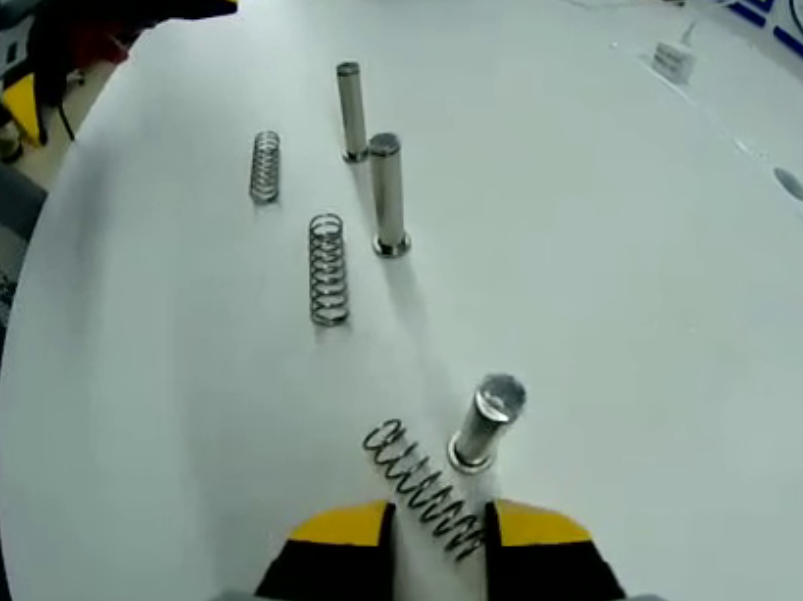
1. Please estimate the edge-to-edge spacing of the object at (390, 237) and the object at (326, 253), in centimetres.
1.4
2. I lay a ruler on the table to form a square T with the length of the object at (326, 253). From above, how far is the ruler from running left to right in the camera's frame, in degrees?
5
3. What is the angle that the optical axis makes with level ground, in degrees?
57
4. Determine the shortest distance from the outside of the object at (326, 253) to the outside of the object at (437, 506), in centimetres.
4.4
